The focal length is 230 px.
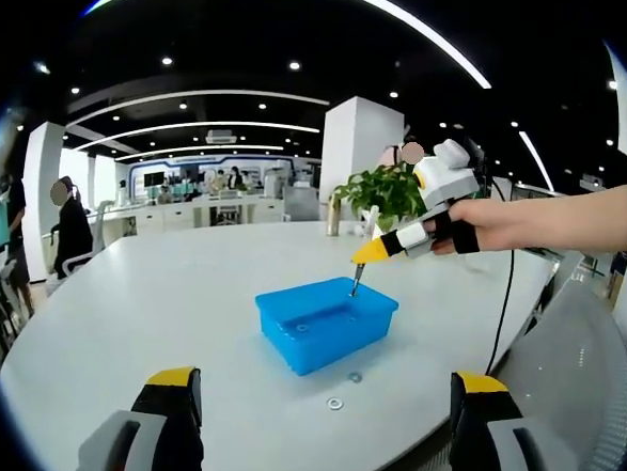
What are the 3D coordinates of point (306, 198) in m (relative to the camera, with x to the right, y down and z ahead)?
(-0.101, -0.496, 2.960)

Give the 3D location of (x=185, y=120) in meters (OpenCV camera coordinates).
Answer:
(-2.713, -2.520, 3.752)

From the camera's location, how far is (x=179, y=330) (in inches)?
10.83

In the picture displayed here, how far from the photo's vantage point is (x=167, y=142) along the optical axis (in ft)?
15.282

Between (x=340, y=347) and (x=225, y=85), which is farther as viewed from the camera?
(x=225, y=85)

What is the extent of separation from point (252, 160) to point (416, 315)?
5.498m

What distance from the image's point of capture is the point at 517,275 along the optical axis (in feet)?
1.861

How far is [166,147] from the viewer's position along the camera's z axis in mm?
4807

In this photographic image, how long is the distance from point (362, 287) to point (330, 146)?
3.432 meters

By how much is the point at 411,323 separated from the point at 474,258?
64.0 cm

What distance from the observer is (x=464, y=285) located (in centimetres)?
47.9

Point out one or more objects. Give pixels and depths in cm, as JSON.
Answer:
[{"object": "container", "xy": [326, 324], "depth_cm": 32.1}]

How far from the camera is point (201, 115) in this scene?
3759 millimetres

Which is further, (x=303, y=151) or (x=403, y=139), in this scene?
(x=303, y=151)

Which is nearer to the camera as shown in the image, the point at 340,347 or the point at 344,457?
the point at 344,457

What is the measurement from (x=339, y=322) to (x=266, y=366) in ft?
0.457

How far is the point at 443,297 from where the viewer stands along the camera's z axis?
416mm

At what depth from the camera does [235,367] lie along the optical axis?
0.724ft
